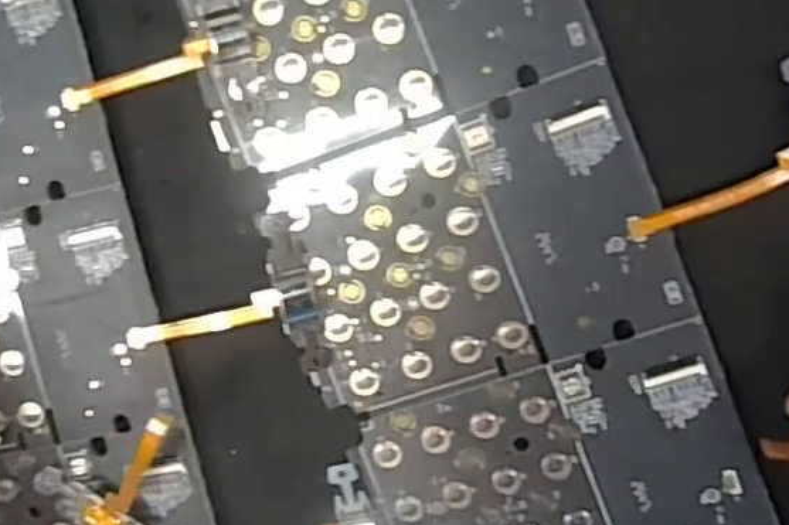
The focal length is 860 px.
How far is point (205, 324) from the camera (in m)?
0.19
